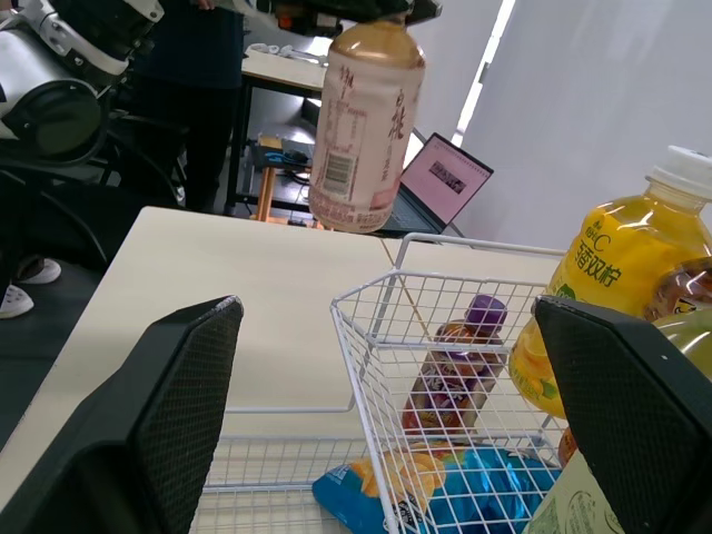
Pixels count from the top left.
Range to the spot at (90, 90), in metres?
I'd estimate 0.307 metres.

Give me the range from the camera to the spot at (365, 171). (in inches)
About 10.1 inches.

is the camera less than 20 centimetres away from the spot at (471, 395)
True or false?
false

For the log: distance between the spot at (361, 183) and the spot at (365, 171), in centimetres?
It comes to 0.7 centimetres.

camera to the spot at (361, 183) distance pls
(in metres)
Maybe 0.259 metres.

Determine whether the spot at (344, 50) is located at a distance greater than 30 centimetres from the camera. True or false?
false

